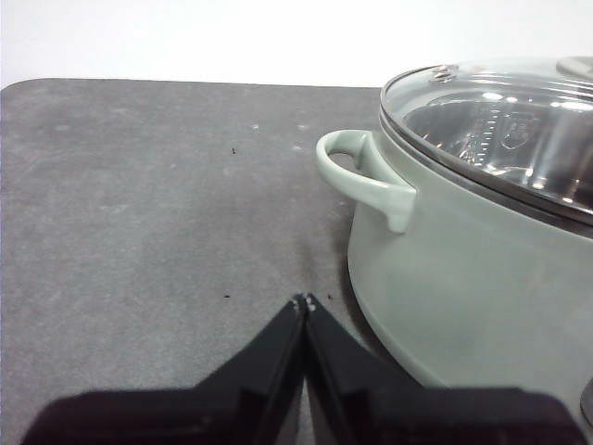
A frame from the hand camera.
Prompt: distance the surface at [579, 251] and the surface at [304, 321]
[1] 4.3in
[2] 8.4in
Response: [1] 4.3in

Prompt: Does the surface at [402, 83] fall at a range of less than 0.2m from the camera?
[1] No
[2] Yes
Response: [1] No

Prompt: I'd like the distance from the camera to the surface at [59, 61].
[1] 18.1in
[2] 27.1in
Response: [2] 27.1in

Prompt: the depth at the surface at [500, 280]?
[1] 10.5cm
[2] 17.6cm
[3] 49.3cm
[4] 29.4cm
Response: [2] 17.6cm

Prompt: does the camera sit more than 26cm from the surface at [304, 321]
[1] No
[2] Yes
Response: [1] No

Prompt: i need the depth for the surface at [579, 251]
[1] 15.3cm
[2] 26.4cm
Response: [1] 15.3cm

